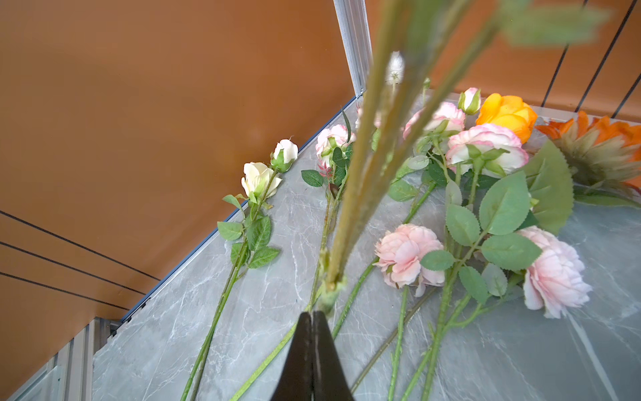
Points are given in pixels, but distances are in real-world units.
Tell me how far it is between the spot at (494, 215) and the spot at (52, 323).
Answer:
25.5 inches.
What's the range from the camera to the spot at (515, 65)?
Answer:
13.3 inches.
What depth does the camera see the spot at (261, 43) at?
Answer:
15.4 inches.
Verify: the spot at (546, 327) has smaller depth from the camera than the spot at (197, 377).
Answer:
Yes.
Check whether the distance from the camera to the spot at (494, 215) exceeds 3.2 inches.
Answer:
Yes.
